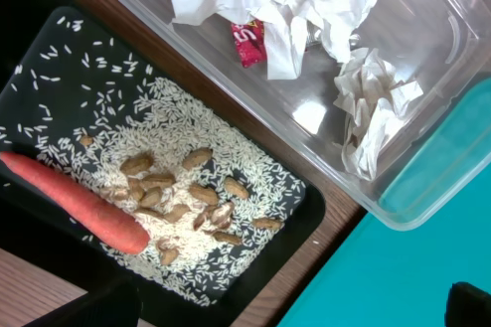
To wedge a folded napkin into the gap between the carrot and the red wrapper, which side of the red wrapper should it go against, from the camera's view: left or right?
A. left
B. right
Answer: A
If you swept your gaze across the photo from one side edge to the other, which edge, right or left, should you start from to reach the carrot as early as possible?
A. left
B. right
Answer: A
